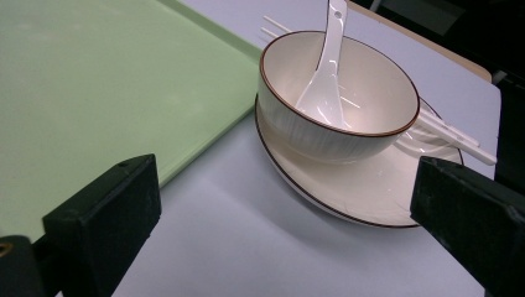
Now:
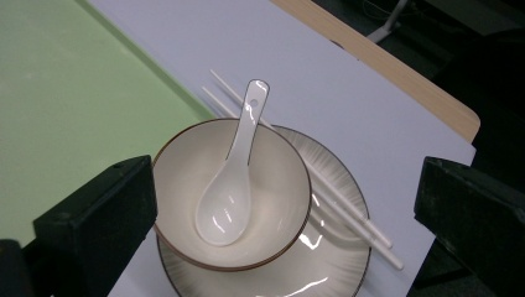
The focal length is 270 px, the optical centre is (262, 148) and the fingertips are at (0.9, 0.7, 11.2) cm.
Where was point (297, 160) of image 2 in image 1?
[391, 65]
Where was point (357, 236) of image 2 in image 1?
[441, 144]
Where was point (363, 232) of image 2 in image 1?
[450, 134]
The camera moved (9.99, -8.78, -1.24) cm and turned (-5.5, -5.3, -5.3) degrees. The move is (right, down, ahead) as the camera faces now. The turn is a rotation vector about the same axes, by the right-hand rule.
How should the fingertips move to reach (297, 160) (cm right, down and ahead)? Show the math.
In image 1: (391, 65)
Lens distortion: small
Without the rotation = (391, 65) rotated by (5.5, 5.3, 5.3) degrees = (438, 45)
Disparity in x = 438 - 297 = 141 px
Pixels from centre = 438 - 262 = 176 px
Depth = (focal length * move right - pixels from centre * move ahead) / disparity = (270 * 9.99 - 176 * (-1.24)) / 141 = (2697.3 - (-218.24)) / 141 = 2915.54 / 141 = 20.7 cm
Right of the camera = (x - centre x) * depth / focal length = (297 - 262) * 20.7 / 270 = 2.7 cm
Down from the camera = (y - centre y) * depth / focal length = (160 - 148) * 20.7 / 270 = 0.9 cm
Offset = (right, down, depth) - fingertips = (2.7, 0.9, 20.7) - (0.9, 0.7, 11.2) = (1.8, 0.2, 9.5) cm
Between the fingers? no
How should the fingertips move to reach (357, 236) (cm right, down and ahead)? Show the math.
In image 1: (441, 144)
Lens distortion: small
Without the rotation = (441, 144) rotated by (5.5, 5.3, 5.3) degrees = (481, 136)
Disparity in x = 481 - 357 = 124 px
Pixels from centre = 481 - 262 = 219 px
Depth = (focal length * move right - pixels from centre * move ahead) / disparity = (270 * 9.99 - 219 * (-1.24)) / 124 = (2697.3 - (-271.56)) / 124 = 2968.86 / 124 = 23.9 cm
Right of the camera ≈ 8.5 cm
Down from the camera ≈ 8.0 cm
Offset = (right, down, depth) - fingertips = (8.5, 8.0, 23.9) - (0.9, 0.7, 11.2) = (7.6, 7.3, 12.7) cm
Between the fingers? no
